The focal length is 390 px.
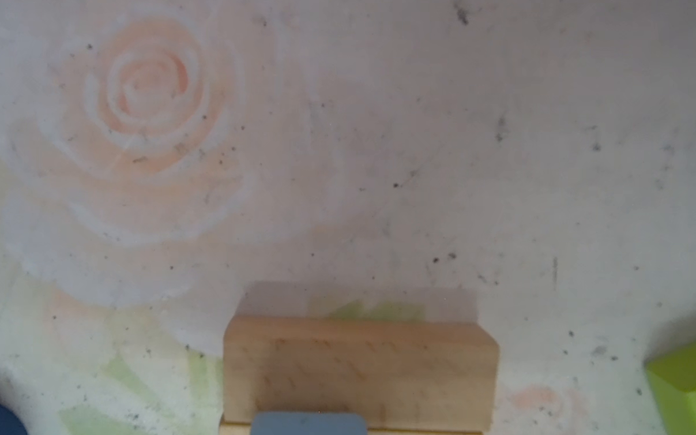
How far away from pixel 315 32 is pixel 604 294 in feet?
0.361

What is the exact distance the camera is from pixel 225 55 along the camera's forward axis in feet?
0.348

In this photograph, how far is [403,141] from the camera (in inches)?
4.45

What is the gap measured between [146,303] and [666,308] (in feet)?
0.514

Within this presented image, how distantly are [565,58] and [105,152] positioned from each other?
0.426 feet

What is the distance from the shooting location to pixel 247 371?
0.334 feet

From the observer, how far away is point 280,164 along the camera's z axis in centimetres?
11.1

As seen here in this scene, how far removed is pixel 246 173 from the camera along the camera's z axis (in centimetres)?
11.0

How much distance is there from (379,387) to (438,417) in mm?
19

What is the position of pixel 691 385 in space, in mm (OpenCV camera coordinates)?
(93, 44, 115)

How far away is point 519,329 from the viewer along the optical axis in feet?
0.402

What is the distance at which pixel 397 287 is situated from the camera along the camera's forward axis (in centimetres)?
11.8

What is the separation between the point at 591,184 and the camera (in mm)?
119

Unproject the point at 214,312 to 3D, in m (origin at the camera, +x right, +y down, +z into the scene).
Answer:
(-0.041, 0.027, 0.114)

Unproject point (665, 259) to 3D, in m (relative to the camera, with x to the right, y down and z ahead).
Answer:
(0.092, 0.012, 0.124)

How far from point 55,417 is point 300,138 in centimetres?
11.5

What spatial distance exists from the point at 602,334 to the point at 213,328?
4.67 inches

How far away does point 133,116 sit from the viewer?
10.5 centimetres
